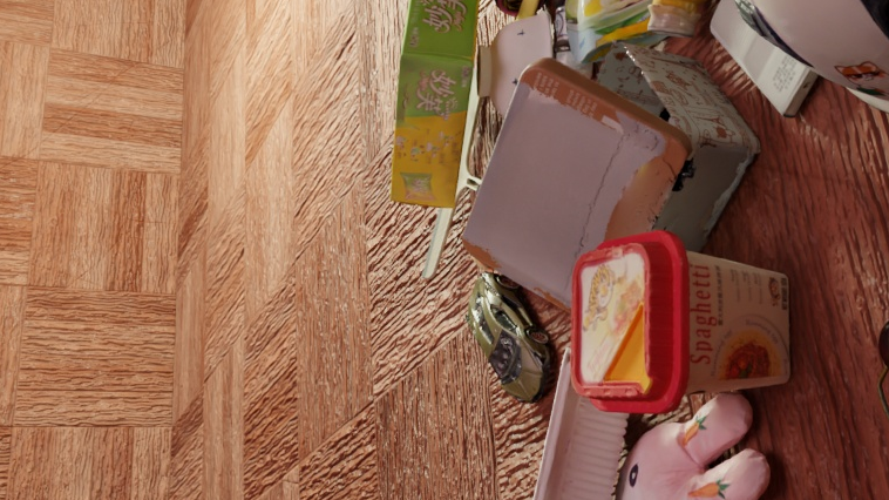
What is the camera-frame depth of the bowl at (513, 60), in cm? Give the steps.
Opposite edges: (549, 15), (482, 96)
Actual size parallel to the image plane ≈ 10.1 cm
Size in the image = √((549 − 482)² + (96 − 15)²) = 105 px
Focal length ≈ 1080 px
Distance = focal length × actual size ÷ size in the image = 1080 × 10.1 ÷ 105 = 103.9 cm
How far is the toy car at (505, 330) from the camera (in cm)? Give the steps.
Opposite edges: (476, 278), (545, 394)
Actual size parallel to the image plane ≈ 13.1 cm
Size in the image = √((545 − 476)² + (394 − 278)²) = 135 px
Distance = focal length × actual size ÷ size in the image = 1080 × 13.1 ÷ 135 = 104.8 cm
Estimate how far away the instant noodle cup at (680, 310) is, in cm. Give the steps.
Opposite edges: (571, 318), (790, 319)
Actual size parallel to the image plane ≈ 14.8 cm
Size in the image = √((790 − 571)² + (319 − 318)²) = 219 px
Distance = focal length × actual size ÷ size in the image = 1080 × 14.8 ÷ 219 = 73.0 cm
